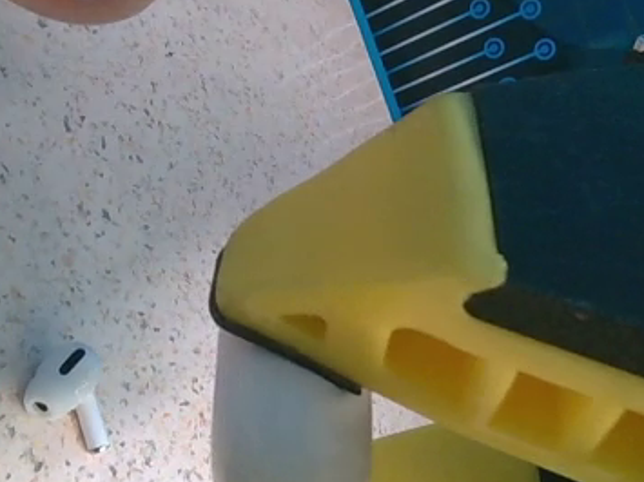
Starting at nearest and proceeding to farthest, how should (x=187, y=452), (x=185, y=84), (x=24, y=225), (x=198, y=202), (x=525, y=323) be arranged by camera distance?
1. (x=525, y=323)
2. (x=24, y=225)
3. (x=187, y=452)
4. (x=198, y=202)
5. (x=185, y=84)

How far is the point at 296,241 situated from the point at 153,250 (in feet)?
0.576

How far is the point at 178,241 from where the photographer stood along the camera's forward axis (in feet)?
0.876

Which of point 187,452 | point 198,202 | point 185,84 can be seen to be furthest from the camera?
point 185,84

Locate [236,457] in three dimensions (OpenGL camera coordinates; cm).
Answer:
(-1.0, -2.7, -8.5)

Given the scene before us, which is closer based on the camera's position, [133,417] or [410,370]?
[410,370]

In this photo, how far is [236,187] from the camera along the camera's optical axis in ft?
1.053

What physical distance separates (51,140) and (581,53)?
0.498m

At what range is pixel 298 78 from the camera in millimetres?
435

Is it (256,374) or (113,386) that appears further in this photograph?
(113,386)

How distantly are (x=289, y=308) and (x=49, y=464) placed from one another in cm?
13.1

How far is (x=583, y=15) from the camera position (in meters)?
0.596

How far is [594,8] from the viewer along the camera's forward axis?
1.944 ft

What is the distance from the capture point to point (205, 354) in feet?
0.845

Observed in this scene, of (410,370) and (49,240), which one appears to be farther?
(49,240)

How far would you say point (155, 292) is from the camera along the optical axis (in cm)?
24.4

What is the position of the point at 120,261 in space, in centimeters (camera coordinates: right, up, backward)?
(-6.6, -0.7, -23.3)

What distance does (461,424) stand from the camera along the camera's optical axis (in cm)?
8.0

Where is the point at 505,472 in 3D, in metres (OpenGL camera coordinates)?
(0.037, -0.047, -0.141)

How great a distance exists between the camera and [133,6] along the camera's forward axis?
7.22 inches

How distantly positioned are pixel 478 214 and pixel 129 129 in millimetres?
212

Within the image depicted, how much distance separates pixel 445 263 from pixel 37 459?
0.488ft

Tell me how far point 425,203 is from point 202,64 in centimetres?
27.5
